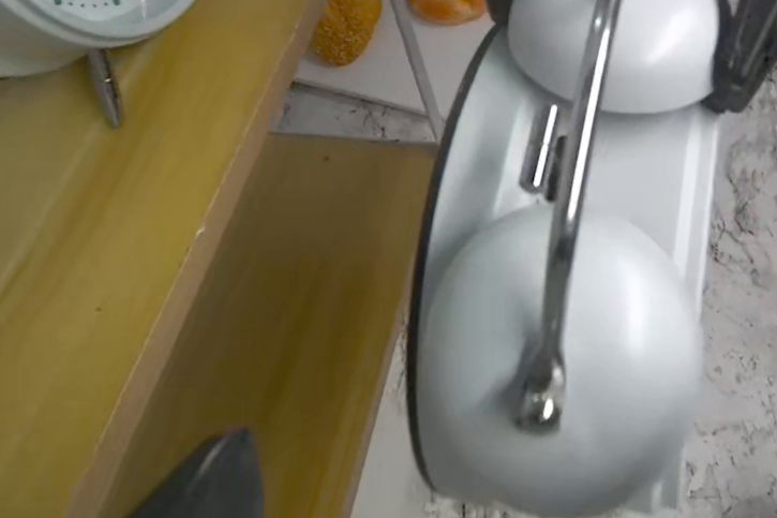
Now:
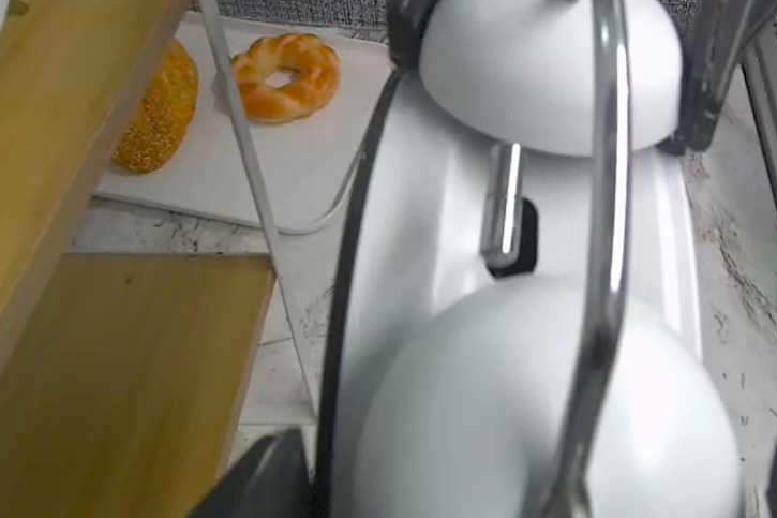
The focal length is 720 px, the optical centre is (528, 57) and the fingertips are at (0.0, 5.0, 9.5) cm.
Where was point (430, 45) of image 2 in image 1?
[515, 11]
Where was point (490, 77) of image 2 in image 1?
[550, 45]
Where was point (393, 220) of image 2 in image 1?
[472, 150]
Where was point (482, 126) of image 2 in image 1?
[543, 82]
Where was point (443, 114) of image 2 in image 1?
[518, 69]
